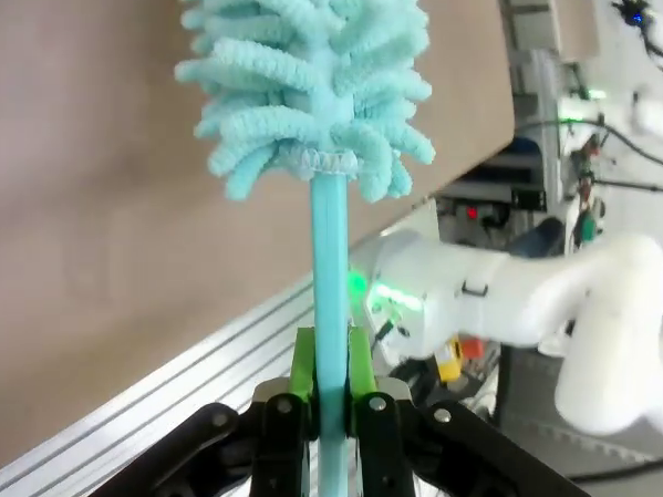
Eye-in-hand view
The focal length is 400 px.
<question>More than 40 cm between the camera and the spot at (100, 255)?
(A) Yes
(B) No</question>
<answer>(B)</answer>
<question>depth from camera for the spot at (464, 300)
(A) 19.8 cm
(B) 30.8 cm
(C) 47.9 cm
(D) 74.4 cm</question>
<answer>(C)</answer>
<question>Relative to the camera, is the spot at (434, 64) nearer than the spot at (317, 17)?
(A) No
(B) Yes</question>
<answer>(A)</answer>
